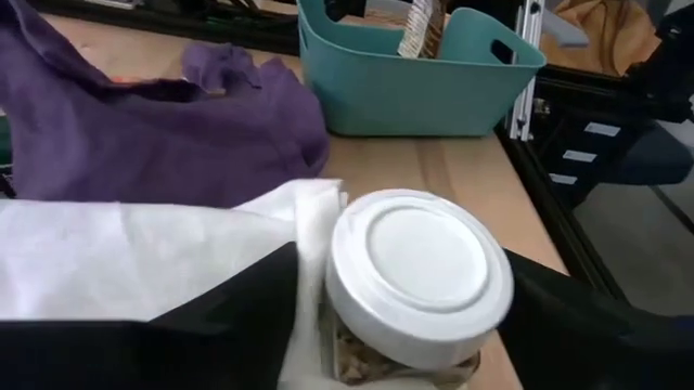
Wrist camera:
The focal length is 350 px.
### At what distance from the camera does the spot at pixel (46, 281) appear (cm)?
9.4 centimetres

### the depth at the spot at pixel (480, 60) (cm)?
37.5 centimetres

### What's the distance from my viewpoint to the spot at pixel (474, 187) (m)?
0.284 metres

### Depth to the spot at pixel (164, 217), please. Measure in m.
0.106 metres

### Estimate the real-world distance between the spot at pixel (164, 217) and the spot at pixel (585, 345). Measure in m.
0.110 metres

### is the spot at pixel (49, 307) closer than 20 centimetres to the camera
yes

